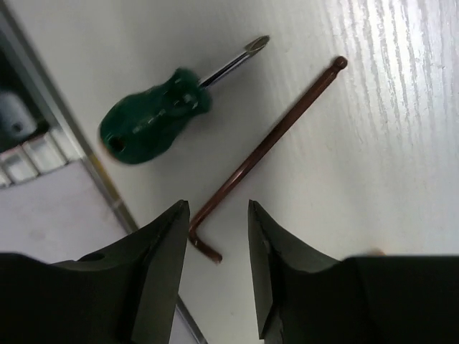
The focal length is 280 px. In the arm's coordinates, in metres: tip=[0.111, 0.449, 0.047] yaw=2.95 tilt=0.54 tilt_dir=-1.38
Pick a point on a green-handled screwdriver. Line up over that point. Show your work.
Green-handled screwdriver: pixel (140, 127)
Spot straight below the gripper: (227, 189)
Offset right in the picture ≈ -0.035 m
Offset up in the picture ≈ 0.043 m
Picture right, in the arm's axes = (cos(yaw), sin(yaw)) = (cos(2.95), sin(2.95)) = (-0.982, 0.190)
Picture up, in the arm's axes = (-sin(yaw), cos(yaw)) = (-0.190, -0.982)
Move = offset right * picture right + offset up * picture up = -0.035 * (-0.982, 0.190) + 0.043 * (-0.190, -0.982) = (0.026, -0.049) m
Target = tip + move = (0.111, 0.449) + (0.026, -0.049) = (0.137, 0.400) m
Length of the move = sqrt(0.026^2 + (-0.049)^2) = 0.055 m
Lined up before the move (within 0.02 m)? 0.055 >= 0.02, so no
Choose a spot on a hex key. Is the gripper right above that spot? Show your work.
Hex key: pixel (323, 82)
Spot straight below the gripper: (227, 189)
Offset right in the picture ≈ 0.048 m
Offset up in the picture ≈ 0.063 m
Picture right, in the arm's axes = (cos(yaw), sin(yaw)) = (cos(2.95), sin(2.95)) = (-0.982, 0.190)
Picture up, in the arm's axes = (-sin(yaw), cos(yaw)) = (-0.190, -0.982)
Move = offset right * picture right + offset up * picture up = 0.048 * (-0.982, 0.190) + 0.063 * (-0.190, -0.982) = (-0.059, -0.053) m
Target = tip + move = (0.111, 0.449) + (-0.059, -0.053) = (0.052, 0.396) m
Length of the move = sqrt((-0.059)^2 + (-0.053)^2) = 0.079 m
Lined up (within 0.02 m)? 0.079 >= 0.02, so no
